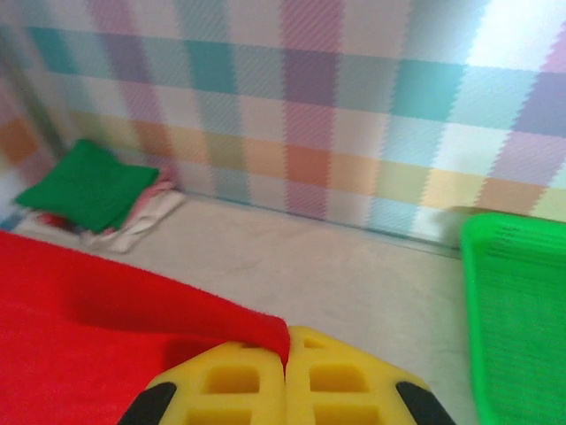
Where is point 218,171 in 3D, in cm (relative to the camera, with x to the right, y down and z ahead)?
(-13.1, -9.3, 75.9)

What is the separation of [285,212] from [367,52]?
0.381m

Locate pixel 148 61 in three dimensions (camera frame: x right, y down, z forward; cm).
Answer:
(-23.6, -27.4, 62.3)

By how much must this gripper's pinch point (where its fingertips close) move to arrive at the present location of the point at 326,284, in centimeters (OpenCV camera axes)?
(8.5, 9.2, 53.3)

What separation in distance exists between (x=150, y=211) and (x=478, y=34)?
65.1 cm

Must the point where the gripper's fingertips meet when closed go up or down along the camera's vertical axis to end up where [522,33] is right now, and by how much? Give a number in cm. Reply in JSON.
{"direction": "up", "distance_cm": 25.5}

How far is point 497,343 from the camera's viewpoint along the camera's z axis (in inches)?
20.99

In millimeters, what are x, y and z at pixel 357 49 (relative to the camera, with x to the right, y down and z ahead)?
(113, -236, 495)

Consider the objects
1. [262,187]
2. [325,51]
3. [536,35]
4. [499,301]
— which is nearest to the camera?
[536,35]

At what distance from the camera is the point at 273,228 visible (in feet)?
2.376

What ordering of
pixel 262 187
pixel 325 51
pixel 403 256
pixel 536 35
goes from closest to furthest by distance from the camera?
1. pixel 536 35
2. pixel 325 51
3. pixel 403 256
4. pixel 262 187

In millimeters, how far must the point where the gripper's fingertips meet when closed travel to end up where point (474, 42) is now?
500

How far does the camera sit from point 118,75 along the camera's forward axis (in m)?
0.666

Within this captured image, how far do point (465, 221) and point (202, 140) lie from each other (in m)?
0.535

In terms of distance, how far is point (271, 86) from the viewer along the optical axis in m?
0.579

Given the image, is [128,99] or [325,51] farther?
[128,99]

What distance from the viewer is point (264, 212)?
77.1 cm

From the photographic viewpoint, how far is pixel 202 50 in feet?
1.880

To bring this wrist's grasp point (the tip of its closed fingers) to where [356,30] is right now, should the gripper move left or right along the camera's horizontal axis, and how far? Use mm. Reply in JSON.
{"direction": "right", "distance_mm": 107}

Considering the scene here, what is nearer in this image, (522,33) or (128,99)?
(522,33)

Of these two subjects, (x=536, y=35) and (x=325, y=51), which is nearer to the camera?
(x=536, y=35)

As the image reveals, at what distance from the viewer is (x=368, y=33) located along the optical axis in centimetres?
47.6

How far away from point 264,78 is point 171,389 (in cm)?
57.1

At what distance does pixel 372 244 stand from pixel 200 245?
0.344 metres

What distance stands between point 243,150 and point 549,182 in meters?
0.524

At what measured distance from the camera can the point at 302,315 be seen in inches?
23.05

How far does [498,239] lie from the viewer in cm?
59.9
